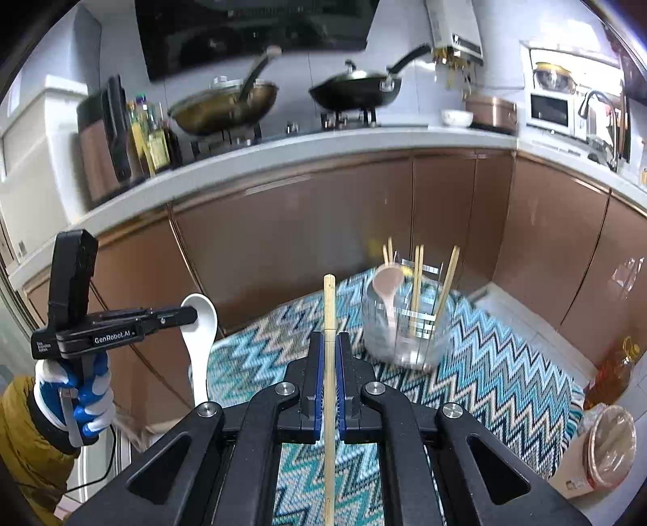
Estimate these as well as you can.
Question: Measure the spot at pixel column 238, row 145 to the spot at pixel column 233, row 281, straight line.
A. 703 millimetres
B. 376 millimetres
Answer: B

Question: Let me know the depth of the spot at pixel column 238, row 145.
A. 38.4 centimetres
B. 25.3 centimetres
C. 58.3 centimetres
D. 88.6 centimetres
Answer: C

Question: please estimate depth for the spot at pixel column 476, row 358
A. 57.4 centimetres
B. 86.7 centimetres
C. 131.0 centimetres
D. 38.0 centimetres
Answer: D

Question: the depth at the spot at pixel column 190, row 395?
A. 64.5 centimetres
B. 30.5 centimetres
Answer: A

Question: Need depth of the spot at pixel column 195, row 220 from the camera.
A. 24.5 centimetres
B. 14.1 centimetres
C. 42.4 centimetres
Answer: C

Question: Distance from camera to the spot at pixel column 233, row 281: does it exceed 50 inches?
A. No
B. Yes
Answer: A

